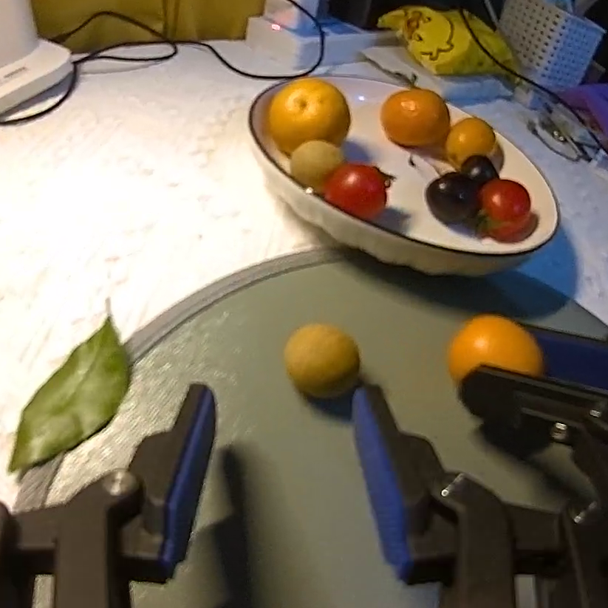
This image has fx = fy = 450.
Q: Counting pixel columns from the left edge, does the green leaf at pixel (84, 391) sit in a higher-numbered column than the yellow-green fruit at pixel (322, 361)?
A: no
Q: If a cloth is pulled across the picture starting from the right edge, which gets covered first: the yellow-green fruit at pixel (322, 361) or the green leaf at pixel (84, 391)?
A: the yellow-green fruit
